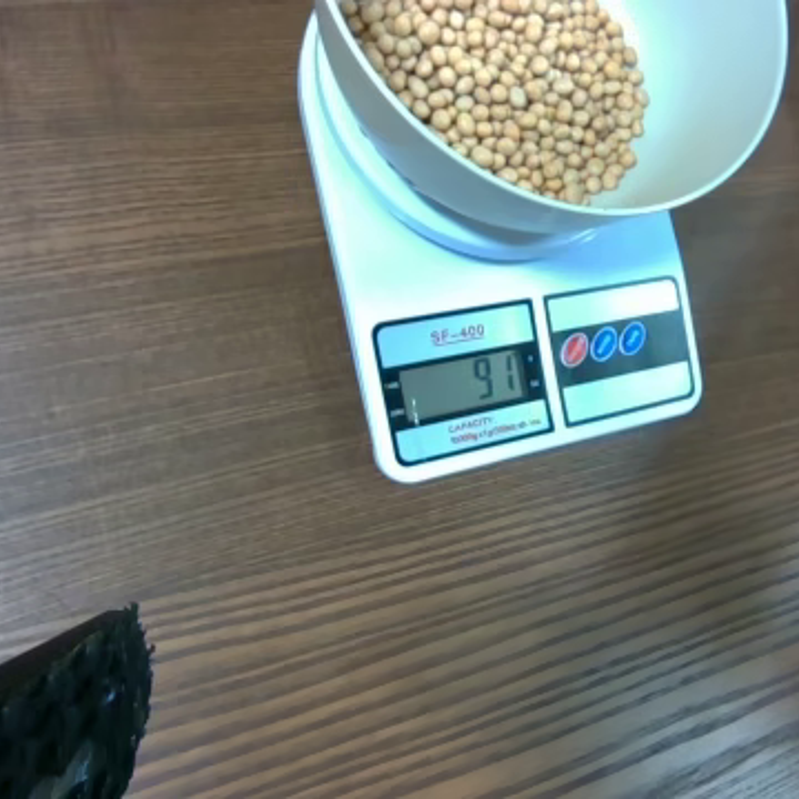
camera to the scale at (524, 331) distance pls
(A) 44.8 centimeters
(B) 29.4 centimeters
(B)
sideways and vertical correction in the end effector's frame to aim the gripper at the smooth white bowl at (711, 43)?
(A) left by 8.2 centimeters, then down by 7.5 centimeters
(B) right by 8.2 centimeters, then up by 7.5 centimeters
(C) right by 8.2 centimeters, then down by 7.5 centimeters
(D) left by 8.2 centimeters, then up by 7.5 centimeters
(B)
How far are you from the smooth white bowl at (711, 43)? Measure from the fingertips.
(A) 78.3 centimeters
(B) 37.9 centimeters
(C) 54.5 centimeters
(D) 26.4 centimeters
(D)
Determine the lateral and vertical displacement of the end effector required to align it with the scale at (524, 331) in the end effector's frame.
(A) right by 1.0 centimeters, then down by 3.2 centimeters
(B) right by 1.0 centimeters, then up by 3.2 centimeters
(A)
